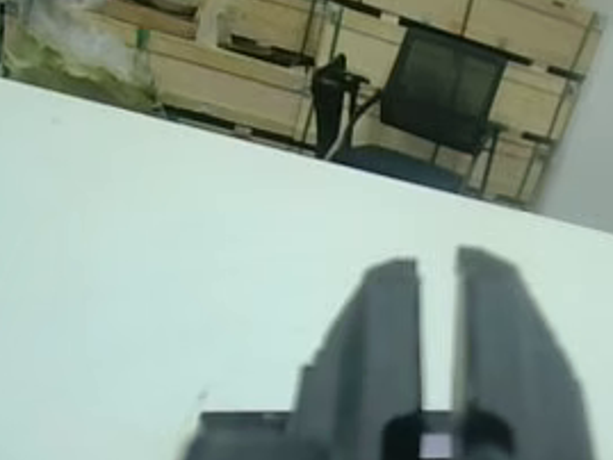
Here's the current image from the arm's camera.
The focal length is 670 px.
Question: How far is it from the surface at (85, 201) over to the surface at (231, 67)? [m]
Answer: About 2.410 metres apart.

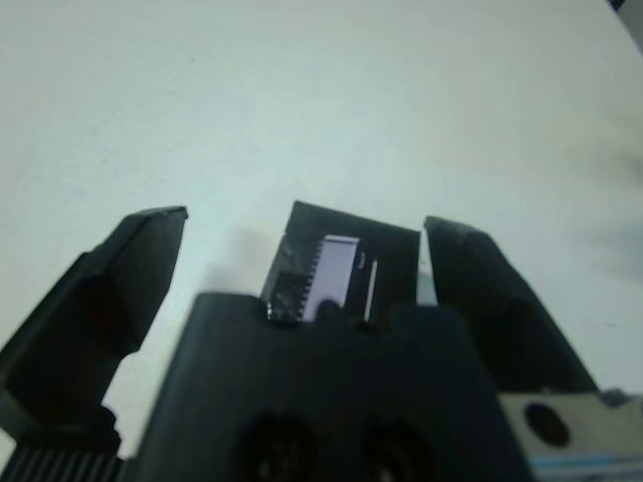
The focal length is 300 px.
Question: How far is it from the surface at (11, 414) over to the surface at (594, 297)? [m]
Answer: About 0.179 metres apart.

